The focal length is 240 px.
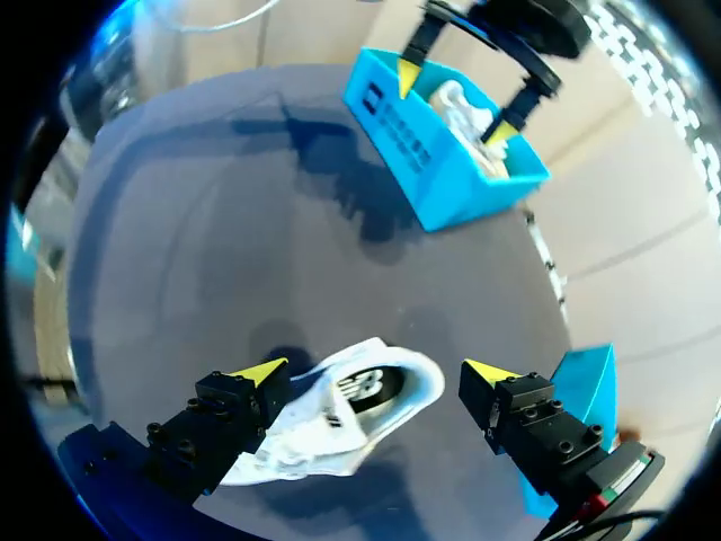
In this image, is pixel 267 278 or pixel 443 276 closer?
pixel 267 278

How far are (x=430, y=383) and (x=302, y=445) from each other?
0.129m

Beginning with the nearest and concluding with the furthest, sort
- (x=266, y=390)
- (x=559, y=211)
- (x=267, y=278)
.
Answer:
(x=266, y=390), (x=267, y=278), (x=559, y=211)

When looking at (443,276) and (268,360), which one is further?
(443,276)

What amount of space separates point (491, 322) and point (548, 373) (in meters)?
0.236

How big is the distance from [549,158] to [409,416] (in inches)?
93.14

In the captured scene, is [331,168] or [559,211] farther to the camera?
[559,211]

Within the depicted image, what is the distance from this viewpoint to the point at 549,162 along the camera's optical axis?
153.8 centimetres

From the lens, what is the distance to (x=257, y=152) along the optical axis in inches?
12.14

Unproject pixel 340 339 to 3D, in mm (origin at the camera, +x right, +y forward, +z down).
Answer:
(-42, 277, 75)

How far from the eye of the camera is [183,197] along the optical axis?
0.246 metres

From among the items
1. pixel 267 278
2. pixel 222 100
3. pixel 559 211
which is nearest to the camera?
pixel 267 278

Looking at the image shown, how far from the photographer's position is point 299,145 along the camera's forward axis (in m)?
0.338

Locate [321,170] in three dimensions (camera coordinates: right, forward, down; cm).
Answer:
(-8.5, 33.8, -16.7)

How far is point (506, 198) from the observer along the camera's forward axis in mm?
374

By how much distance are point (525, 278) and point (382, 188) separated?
35.5 cm

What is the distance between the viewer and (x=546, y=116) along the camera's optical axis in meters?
1.357

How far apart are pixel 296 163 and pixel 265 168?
51 millimetres

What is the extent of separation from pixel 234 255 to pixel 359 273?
0.542 feet

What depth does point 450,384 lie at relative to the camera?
31.0 centimetres

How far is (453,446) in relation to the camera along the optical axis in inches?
11.07

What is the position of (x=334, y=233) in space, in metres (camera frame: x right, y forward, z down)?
(-0.057, 0.314, -0.059)

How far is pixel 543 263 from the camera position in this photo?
1.624ft
